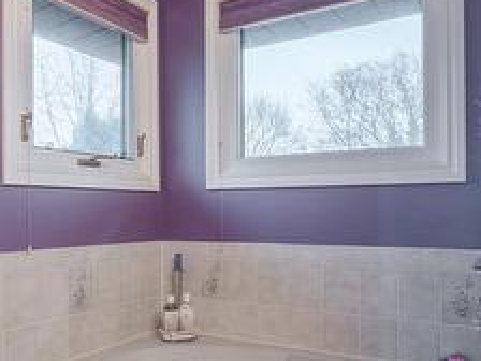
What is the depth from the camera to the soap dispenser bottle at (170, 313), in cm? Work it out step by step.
Opposite edges: (170, 293), (169, 333)
Real size across the line of sight ~ 19.1 cm
Apparent size = sqrt((170 - 169)**2 + (333 - 293)**2) = 40 px
Focal length ~ 470 px
Depth = focal length * real size / apparent size = 470 * 19.1 / 40 = 224.4 cm
